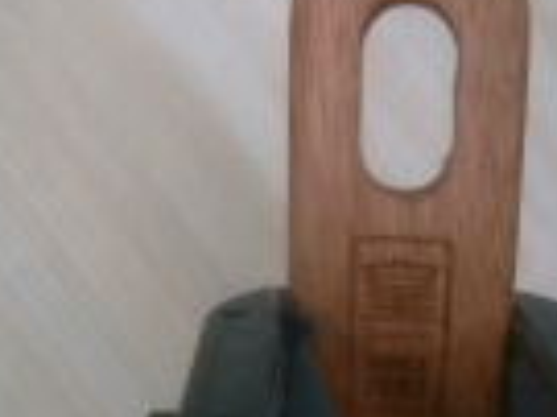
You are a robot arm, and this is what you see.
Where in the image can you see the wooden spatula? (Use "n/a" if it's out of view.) (406, 319)
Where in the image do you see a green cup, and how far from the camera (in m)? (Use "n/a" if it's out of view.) n/a
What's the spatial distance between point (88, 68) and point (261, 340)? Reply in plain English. The real-world distance between point (88, 68) and point (261, 340) is approximately 0.118 metres.
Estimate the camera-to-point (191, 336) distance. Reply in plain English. The range from the camera to point (191, 336) is 0.176 metres.
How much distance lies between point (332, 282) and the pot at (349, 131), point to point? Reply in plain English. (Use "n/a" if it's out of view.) n/a
